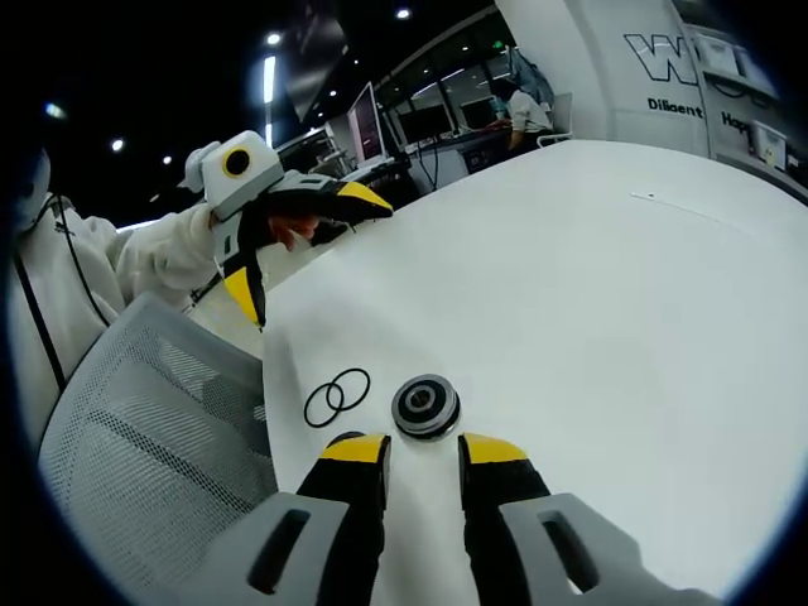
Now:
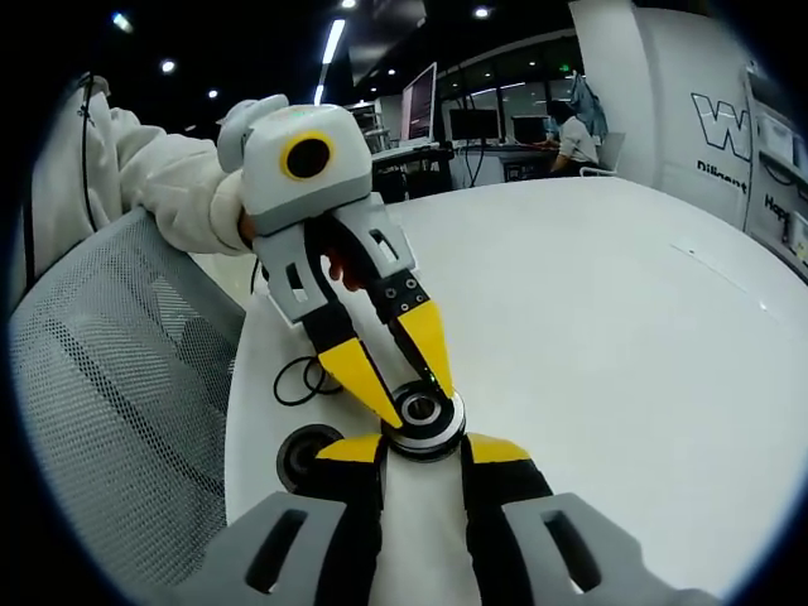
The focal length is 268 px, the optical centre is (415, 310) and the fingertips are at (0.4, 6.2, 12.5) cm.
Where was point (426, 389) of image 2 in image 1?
[422, 382]
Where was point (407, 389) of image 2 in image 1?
[408, 386]
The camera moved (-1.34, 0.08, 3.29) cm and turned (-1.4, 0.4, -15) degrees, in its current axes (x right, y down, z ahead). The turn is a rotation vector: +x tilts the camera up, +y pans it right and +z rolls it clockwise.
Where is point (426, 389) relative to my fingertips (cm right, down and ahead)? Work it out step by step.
Same point in image 1: (422, 382)
Lens distortion: small
Without the rotation = (422, 382) rotated by (1.4, -0.4, 15) degrees = (402, 374)
Disparity in x = 402 - 426 = -24 px
Pixels from centre = 402 - 415 = -13 px
Depth = (focal length * move right - pixels from centre * move ahead) / disparity = (268 * (-1.34) - (-13) * 3.29) / (-24) = (-359.12 - (-42.77)) / (-24) = -316.35 / (-24) = 13.2 cm
Right of the camera = (x - centre x) * depth / focal length = (426 - 415) * 13.2 / 268 = 0.5 cm
Down from the camera = (y - centre y) * depth / focal length = (389 - 310) * 13.2 / 268 = 3.9 cm
From the fingertips = (right, down, depth) - fingertips = (0.5, 3.9, 13.2) - (0.4, 6.2, 12.5) = (0.1, -2.3, 0.7) cm
If I closed now, would that point be between the fingertips? no
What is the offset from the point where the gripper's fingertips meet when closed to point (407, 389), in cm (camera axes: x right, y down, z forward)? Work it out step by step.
Same point in image 1: (408, 386)
Lens distortion: small
Without the rotation = (408, 386) rotated by (1.4, -0.4, 15) degrees = (388, 374)
Disparity in x = 388 - 407 = -19 px
Pixels from centre = 388 - 415 = -27 px
Depth = (focal length * move right - pixels from centre * move ahead) / disparity = (268 * (-1.34) - (-27) * 3.29) / (-19) = (-359.12 - (-88.83)) / (-19) = -270.29 / (-19) = 14.2 cm
Right of the camera = (x - centre x) * depth / focal length = (407 - 415) * 14.2 / 268 = -0.4 cm
Down from the camera = (y - centre y) * depth / focal length = (389 - 310) * 14.2 / 268 = 4.2 cm
From the fingertips = (right, down, depth) - fingertips = (-0.4, 4.2, 14.2) - (0.4, 6.2, 12.5) = (-0.8, -2.0, 1.7) cm
If I closed now, would that point be between the fingertips? no
